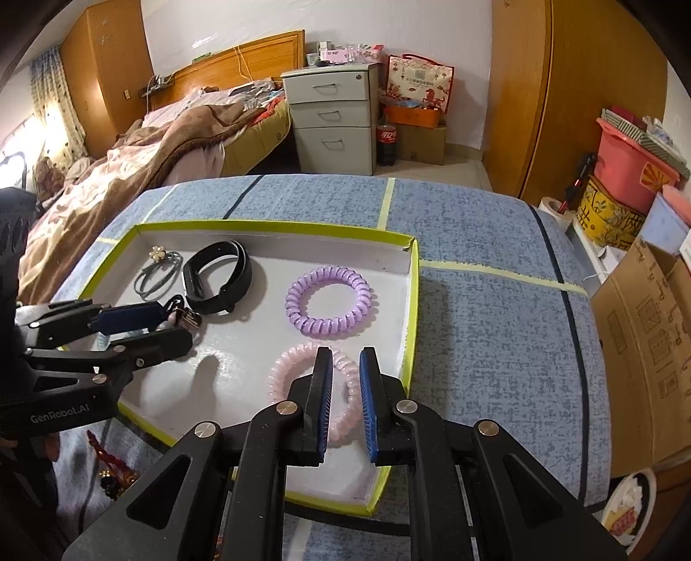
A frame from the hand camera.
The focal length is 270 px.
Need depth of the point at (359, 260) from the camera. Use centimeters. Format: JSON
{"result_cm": 17.9}
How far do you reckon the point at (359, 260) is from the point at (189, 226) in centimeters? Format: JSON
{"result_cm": 15.0}
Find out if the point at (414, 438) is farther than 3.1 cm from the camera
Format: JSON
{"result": true}
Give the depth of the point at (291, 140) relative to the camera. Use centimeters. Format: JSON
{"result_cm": 120.1}
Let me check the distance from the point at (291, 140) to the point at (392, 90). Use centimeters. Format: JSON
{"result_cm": 60.3}
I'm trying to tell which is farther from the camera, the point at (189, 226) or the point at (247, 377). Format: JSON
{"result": "point at (189, 226)"}
